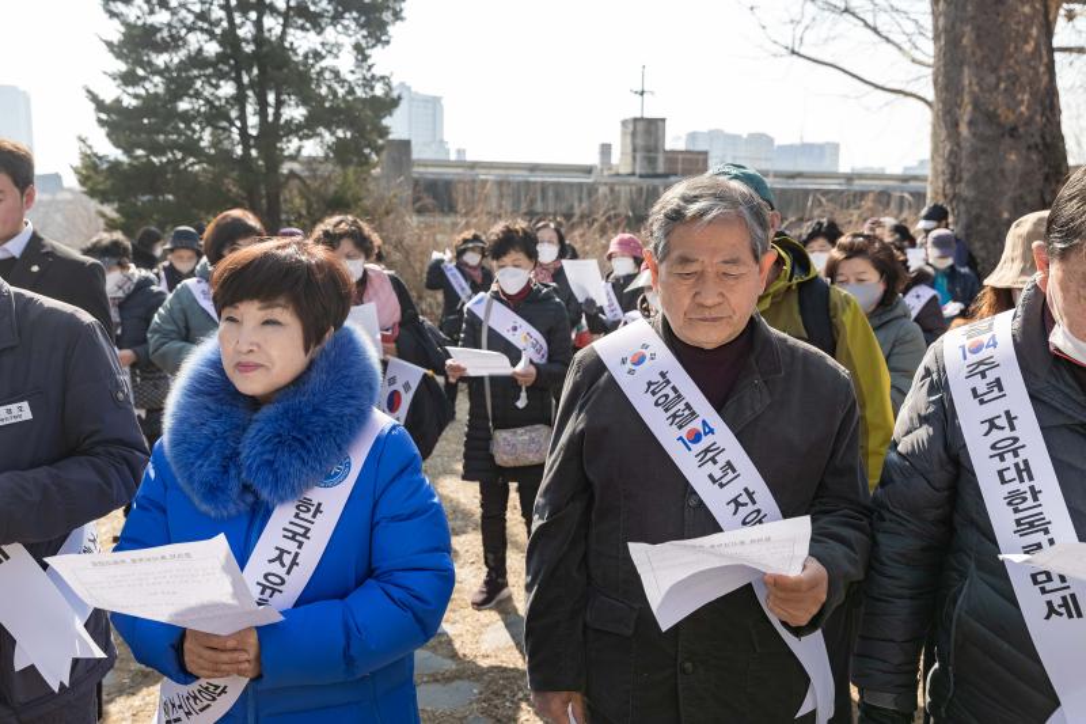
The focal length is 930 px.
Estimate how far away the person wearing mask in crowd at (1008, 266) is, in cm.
275.2
